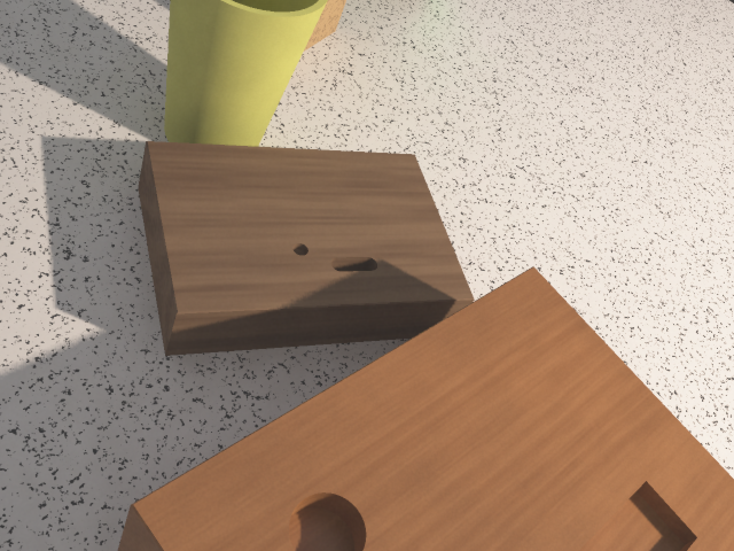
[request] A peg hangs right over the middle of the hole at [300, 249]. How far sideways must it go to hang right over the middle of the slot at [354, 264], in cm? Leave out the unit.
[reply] 2.4
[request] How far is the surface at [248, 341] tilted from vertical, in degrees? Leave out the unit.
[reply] 0
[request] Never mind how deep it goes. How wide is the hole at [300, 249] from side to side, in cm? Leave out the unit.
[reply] 0.7
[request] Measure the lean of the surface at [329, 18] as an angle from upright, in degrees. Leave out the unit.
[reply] 0
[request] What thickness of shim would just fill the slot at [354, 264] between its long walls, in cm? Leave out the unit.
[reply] 0.8
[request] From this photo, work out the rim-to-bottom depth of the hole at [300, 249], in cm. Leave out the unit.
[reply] 0.4
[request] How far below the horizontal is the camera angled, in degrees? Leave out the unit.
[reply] 47
